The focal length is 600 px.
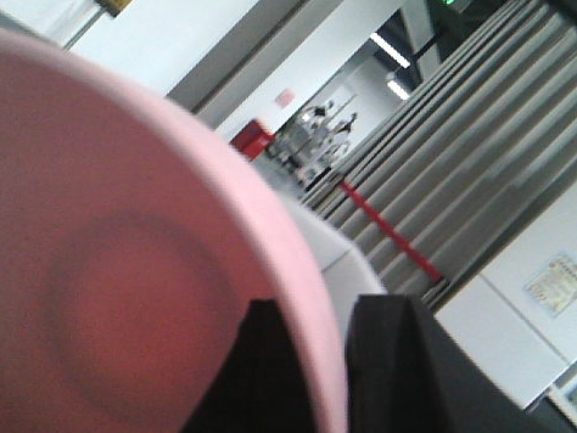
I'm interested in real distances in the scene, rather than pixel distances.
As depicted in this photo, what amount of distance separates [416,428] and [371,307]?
0.03 meters

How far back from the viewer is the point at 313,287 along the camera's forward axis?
4.03 inches

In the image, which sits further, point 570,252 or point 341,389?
point 570,252

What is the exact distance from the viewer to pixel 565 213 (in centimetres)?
276.2

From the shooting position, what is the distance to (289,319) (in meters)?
0.09

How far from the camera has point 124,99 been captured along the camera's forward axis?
99 millimetres

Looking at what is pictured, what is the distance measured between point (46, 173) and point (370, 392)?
0.09 metres

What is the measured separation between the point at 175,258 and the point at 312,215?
0.87 m

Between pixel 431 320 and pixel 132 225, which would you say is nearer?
pixel 431 320

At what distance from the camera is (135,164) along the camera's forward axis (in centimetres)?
14.0

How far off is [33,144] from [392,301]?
0.09m

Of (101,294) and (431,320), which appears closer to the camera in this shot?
(431,320)

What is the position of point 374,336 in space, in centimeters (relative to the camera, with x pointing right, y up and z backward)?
(1.5, -2.0, -10.2)

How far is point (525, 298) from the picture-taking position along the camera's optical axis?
9.099 ft

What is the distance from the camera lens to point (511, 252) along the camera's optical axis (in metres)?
2.83

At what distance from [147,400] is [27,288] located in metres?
0.04

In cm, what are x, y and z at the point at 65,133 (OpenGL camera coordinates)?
(-4.8, 1.8, -13.3)

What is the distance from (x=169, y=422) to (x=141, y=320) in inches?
1.05

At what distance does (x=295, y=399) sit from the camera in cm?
8.9

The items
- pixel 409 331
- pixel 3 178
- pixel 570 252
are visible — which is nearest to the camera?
pixel 409 331

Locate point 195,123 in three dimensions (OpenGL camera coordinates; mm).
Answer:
(-17, 17, -108)

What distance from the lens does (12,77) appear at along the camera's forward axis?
0.12 meters

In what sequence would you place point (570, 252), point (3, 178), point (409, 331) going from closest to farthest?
point (409, 331)
point (3, 178)
point (570, 252)
